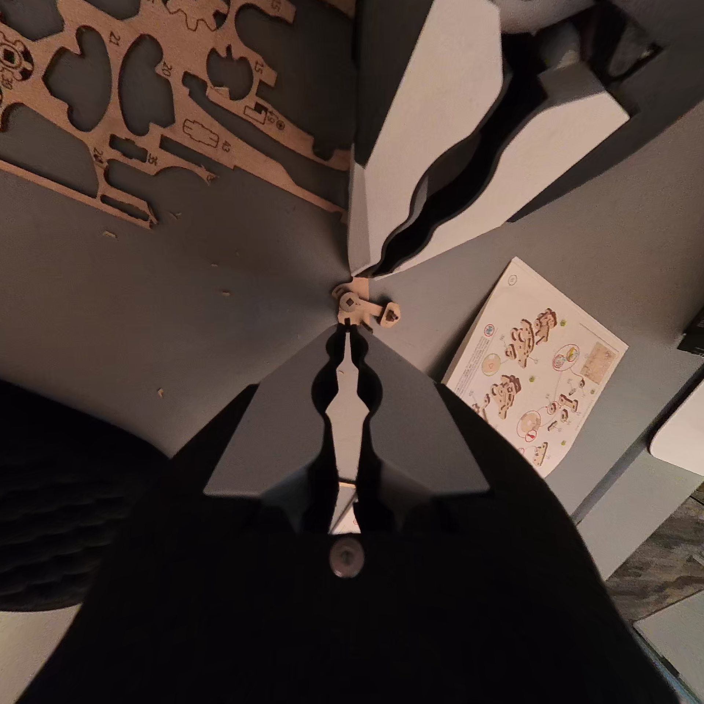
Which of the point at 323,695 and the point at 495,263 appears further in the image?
the point at 495,263

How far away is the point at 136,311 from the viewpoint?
139 mm

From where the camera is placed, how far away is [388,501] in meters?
0.073

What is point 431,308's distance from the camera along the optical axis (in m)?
0.177

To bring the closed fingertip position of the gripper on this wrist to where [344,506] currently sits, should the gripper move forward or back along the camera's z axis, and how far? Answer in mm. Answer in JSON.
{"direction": "forward", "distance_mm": 73}

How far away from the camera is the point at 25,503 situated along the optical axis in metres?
0.143

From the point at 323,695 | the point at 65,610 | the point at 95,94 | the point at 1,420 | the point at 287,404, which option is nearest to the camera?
the point at 323,695

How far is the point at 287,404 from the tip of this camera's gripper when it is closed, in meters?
0.074

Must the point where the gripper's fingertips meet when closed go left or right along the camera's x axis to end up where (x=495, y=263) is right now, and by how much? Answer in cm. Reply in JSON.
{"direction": "right", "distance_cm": 8.7}

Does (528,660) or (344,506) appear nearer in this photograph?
(528,660)

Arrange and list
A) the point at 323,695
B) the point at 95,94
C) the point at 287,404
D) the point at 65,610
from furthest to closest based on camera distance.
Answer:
the point at 65,610 > the point at 95,94 > the point at 287,404 > the point at 323,695

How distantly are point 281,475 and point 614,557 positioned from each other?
0.526 meters

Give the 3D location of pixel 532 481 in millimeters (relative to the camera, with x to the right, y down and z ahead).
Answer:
(41, 29, 66)

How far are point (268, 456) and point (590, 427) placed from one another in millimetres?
300

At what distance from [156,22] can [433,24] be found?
0.343ft

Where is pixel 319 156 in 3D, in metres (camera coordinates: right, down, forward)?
(-0.015, -0.088, 0.133)

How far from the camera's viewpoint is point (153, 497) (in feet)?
0.208

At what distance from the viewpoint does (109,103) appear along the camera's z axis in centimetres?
10.9

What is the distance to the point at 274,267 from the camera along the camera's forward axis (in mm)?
147

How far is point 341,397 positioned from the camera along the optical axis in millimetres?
187

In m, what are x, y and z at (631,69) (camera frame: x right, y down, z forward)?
(0.068, -0.069, 0.072)

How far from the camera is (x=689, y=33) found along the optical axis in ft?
0.206

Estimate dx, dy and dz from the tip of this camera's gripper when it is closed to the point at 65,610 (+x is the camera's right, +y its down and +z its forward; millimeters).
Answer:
(-189, 186, 44)

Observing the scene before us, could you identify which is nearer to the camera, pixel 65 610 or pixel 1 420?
pixel 1 420

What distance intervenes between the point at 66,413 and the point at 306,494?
0.148 metres

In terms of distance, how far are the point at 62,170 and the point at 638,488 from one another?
52.4 cm

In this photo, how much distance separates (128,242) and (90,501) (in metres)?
0.131
